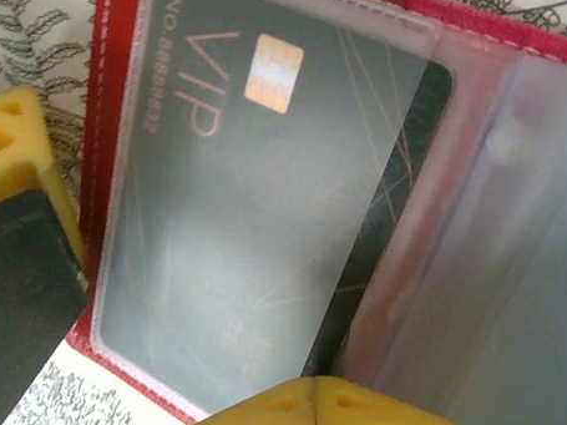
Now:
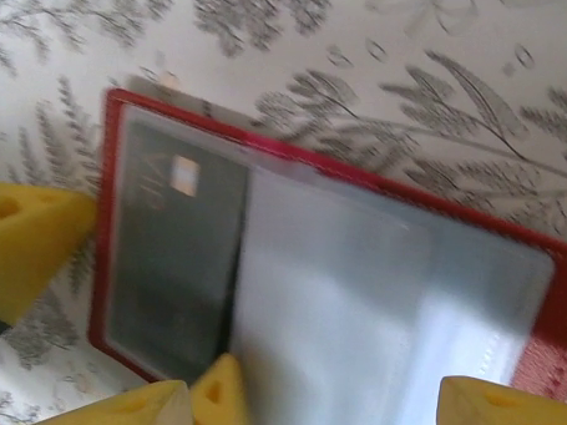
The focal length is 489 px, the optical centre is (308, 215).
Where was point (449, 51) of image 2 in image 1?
out of view
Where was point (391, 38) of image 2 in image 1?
out of view
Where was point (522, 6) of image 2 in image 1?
out of view
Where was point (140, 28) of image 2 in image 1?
out of view
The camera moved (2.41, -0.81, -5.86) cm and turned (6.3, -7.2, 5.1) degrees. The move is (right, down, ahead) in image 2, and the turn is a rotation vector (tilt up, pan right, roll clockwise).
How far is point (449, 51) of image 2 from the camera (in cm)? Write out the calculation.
In image 1: out of view, so can't triangulate
Depth ≈ 11.2 cm
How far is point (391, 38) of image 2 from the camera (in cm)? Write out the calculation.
In image 1: out of view, so can't triangulate
Depth ≈ 11.8 cm
